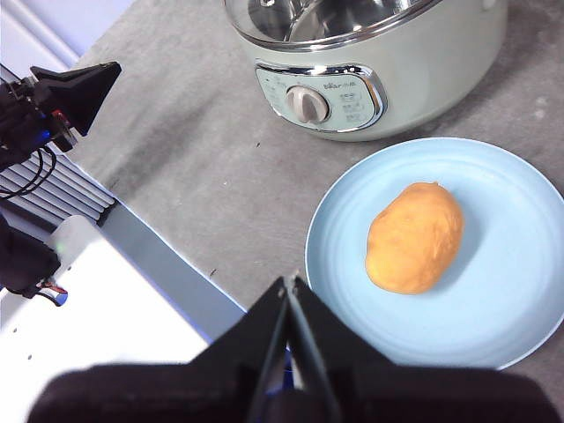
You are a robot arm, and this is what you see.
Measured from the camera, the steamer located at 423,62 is 30.8 cm away.
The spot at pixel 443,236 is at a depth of 28.2 cm.
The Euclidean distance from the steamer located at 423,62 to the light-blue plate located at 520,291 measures 18.6 cm.
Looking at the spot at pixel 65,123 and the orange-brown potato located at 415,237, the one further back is the spot at pixel 65,123.
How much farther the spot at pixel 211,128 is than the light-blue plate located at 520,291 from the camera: 21.8 cm.
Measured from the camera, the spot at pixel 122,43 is 70.5 cm away.
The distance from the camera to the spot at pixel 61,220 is 151.4 cm.
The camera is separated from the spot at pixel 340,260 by 35.3 cm.
